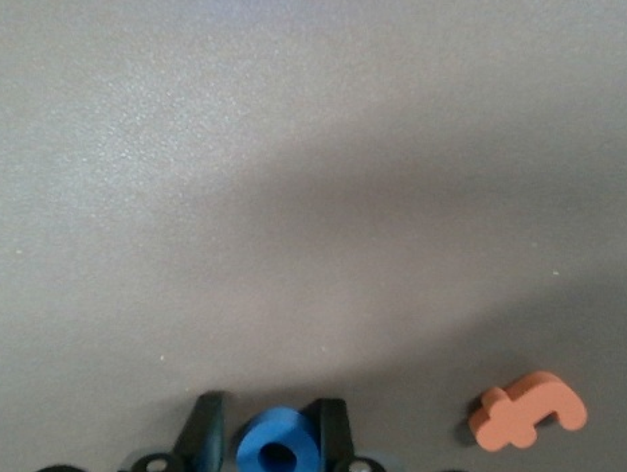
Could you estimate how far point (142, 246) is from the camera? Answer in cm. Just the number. 15.2
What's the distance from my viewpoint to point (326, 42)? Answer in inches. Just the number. 5.6
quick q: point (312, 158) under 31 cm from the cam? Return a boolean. true
